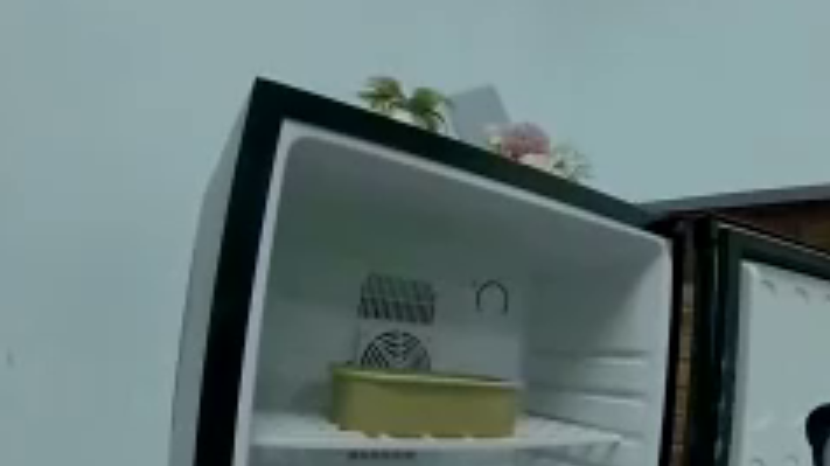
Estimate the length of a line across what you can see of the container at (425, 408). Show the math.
True span ≈ 15.6 cm
Opposite edges: (332, 399), (520, 415)
Span in the image = √((520 − 332)² + (415 − 399)²) = 189 px
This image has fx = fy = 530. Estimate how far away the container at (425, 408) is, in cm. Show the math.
Depth = focal length × true span / span in the image = 530 × 15.6 / 189 = 43.7 cm
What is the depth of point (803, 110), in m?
0.850
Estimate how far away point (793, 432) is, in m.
0.500
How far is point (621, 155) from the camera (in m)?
1.068
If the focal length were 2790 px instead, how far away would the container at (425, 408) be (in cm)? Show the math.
Depth = focal length × true span / span in the image = 2790 × 15.6 / 189 = 230.3 cm
